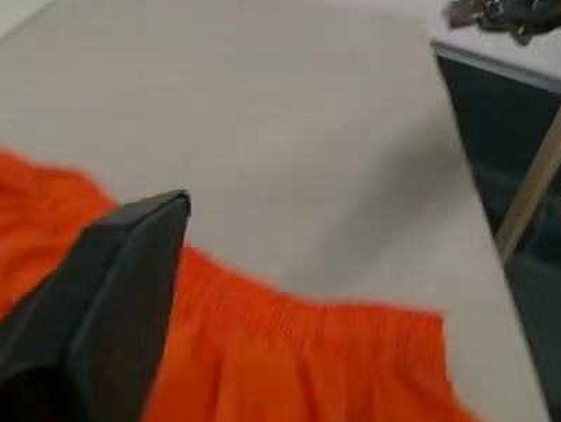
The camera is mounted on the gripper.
(1) I'd like the distance from the camera to the surface at x=413, y=408. Use centimeters. Use a full sentence.
Solution: The surface at x=413, y=408 lies at roughly 22.2 centimetres from the camera.
(2) Between the surface at x=7, y=214 and the surface at x=406, y=408, which is further from where the shot was taken? Use a full sentence.
Solution: For the surface at x=406, y=408 versus the surface at x=7, y=214, the deeper object is the surface at x=7, y=214.
(3) Quick one: depth of the surface at x=55, y=201 (centimeters)? Use a full sentence.
Solution: In this image, the depth of the surface at x=55, y=201 is roughly 28.7 centimetres.
(4) From the surface at x=7, y=214, how far is the surface at x=215, y=376 (centimeters)? Use a full sentence.
Solution: distance from the surface at x=7, y=214 to the surface at x=215, y=376 is roughly 13.2 centimetres
(5) Which is the more faraway one, the surface at x=299, y=379 or the surface at x=48, y=329? Use a full sentence.
Solution: Between the surface at x=48, y=329 and the surface at x=299, y=379, the one that lies farther from the camera is the surface at x=299, y=379.
